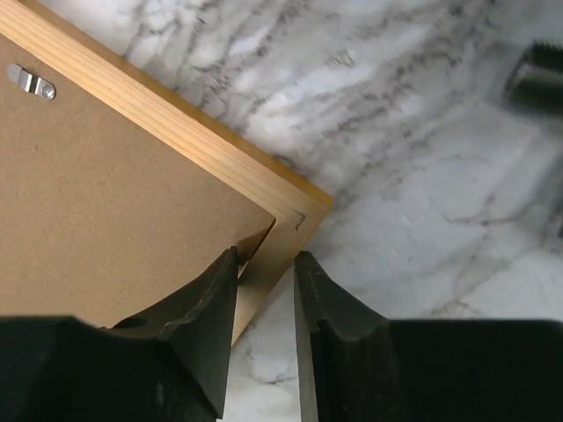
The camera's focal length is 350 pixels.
Which one is closer to the lens, the point at (379, 110) or the point at (98, 346), in this image? Answer in JSON.
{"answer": "point at (98, 346)"}
Depth to the point at (293, 18), please. In millimeters, please. Answer in JSON.
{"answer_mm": 131}
What's the depth of the point at (349, 32) in this frame? In millimeters, please. Answer in JSON.
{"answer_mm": 129}
